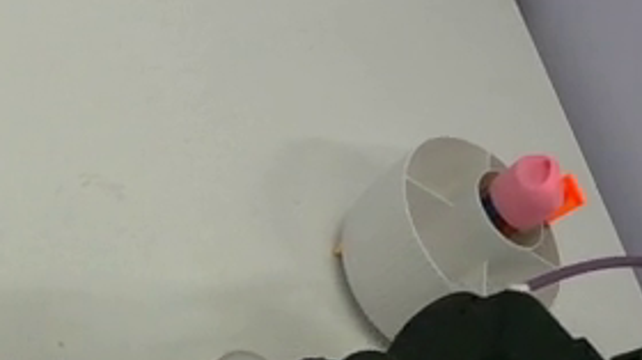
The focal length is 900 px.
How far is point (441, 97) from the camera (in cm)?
83.8
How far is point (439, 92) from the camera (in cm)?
83.7
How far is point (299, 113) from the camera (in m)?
0.700
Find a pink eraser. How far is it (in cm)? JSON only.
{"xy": [528, 193], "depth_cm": 58.0}
